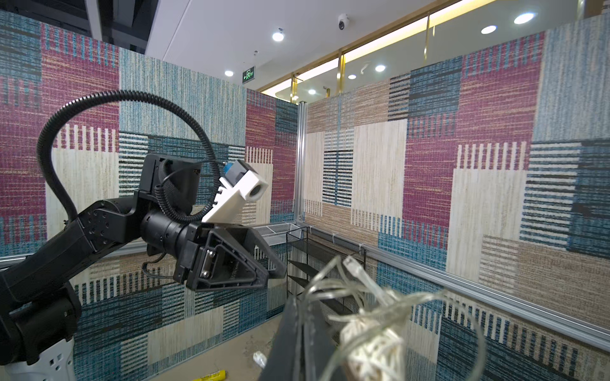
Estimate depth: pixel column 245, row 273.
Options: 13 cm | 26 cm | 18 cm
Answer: 26 cm
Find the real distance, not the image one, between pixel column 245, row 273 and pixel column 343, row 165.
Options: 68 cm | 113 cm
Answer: 68 cm
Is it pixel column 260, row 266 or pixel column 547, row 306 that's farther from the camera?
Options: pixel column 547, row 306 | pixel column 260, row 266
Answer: pixel column 547, row 306
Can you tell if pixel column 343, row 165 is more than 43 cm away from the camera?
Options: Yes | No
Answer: Yes
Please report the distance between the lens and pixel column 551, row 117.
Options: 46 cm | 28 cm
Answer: 46 cm
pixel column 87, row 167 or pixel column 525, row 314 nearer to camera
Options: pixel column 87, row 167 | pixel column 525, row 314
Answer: pixel column 525, row 314
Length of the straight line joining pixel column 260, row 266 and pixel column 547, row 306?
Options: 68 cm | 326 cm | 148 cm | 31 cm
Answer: 68 cm
